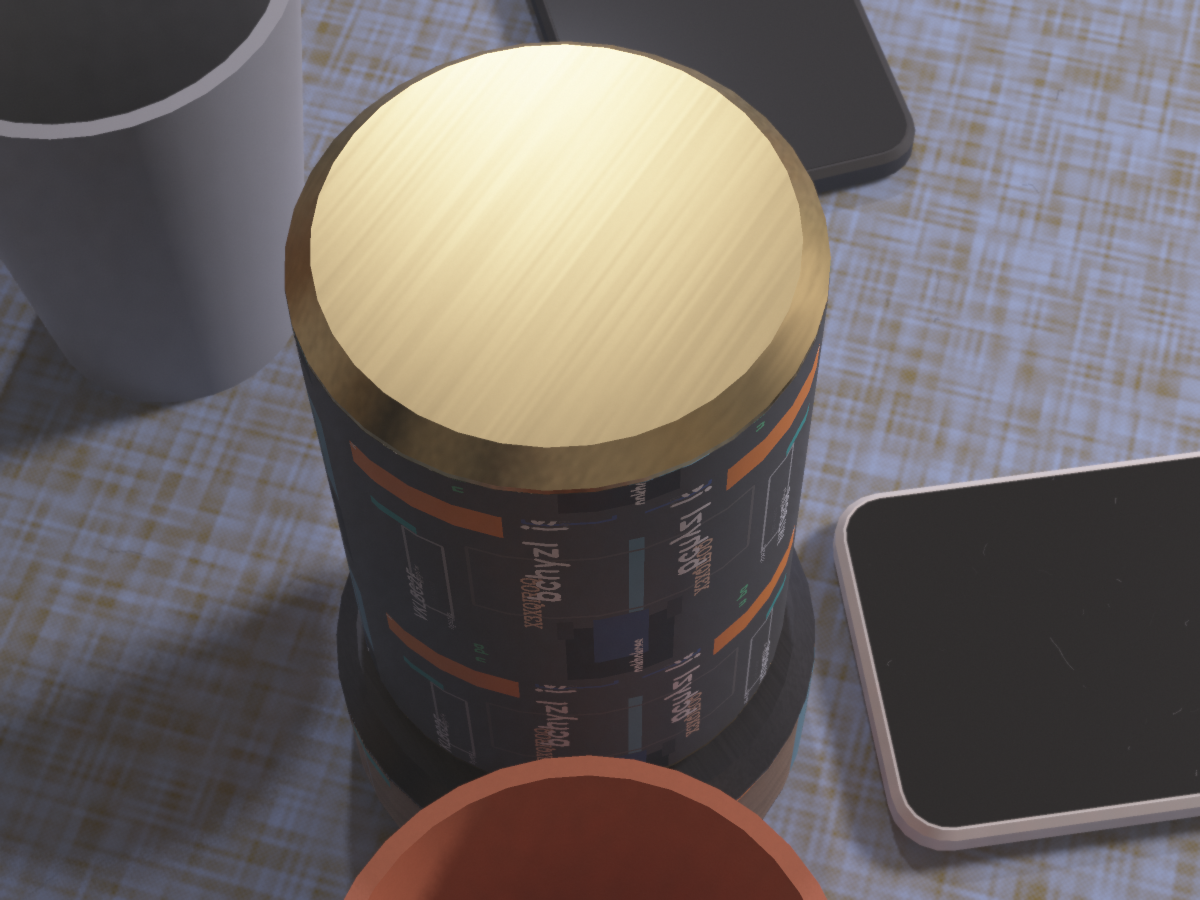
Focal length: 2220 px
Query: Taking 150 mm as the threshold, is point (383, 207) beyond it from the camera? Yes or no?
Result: yes
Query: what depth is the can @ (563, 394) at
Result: 285 mm
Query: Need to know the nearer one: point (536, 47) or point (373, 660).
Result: point (536, 47)
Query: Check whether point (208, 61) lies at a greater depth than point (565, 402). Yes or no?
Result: yes
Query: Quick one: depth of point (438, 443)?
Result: 283 mm
